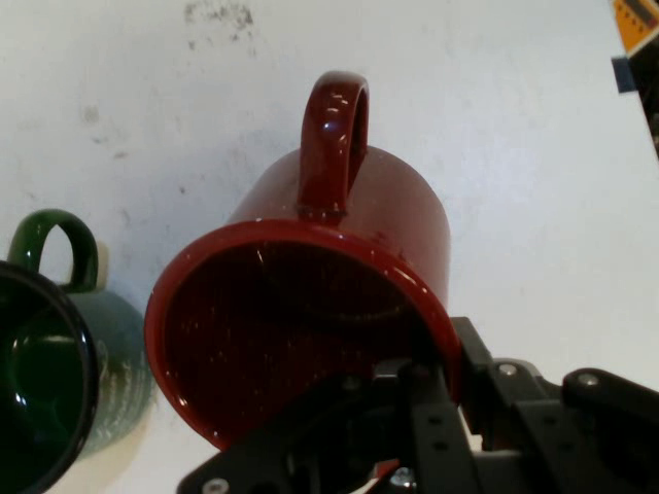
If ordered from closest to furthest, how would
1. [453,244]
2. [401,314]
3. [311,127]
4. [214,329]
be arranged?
1. [311,127]
2. [214,329]
3. [401,314]
4. [453,244]

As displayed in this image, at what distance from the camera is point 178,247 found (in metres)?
0.303

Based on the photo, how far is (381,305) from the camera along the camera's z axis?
233mm

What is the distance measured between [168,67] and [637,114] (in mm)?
223

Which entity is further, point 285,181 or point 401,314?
point 401,314

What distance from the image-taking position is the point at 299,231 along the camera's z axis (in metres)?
0.144

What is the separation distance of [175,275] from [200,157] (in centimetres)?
15.6

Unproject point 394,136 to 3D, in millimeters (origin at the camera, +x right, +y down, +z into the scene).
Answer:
(31, -53, 296)

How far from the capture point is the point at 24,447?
0.930 ft

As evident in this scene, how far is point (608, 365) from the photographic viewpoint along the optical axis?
278 millimetres

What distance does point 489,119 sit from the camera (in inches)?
11.51

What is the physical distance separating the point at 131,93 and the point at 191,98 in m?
0.031

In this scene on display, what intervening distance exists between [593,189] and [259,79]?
165mm

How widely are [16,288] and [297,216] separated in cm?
17.2

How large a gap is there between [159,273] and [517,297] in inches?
6.69

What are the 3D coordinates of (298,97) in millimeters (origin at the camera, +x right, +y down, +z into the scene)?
(-16, -73, 303)

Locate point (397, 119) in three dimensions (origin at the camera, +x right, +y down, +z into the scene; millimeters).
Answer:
(32, -61, 297)

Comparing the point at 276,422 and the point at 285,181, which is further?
the point at 285,181

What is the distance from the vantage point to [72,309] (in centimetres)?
22.4

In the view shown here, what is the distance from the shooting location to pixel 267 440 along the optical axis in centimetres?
11.9

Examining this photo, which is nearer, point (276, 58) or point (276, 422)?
point (276, 422)

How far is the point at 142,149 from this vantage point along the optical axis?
30.9 cm

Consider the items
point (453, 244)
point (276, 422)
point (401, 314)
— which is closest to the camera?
point (276, 422)
